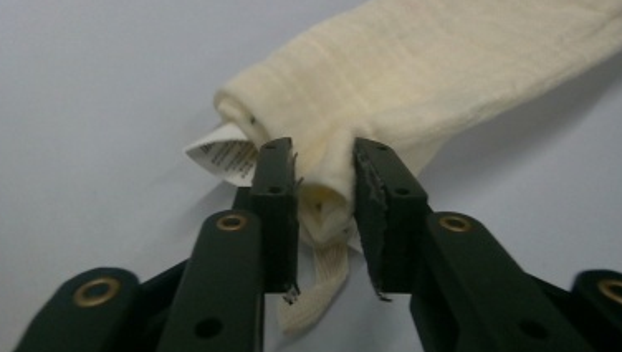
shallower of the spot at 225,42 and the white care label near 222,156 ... the white care label near 222,156
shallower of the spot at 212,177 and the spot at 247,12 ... the spot at 212,177
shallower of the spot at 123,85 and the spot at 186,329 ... the spot at 186,329
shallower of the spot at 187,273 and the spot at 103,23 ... the spot at 187,273
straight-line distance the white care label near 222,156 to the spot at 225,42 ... 7.7 cm
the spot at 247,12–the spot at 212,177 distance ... 9.5 cm
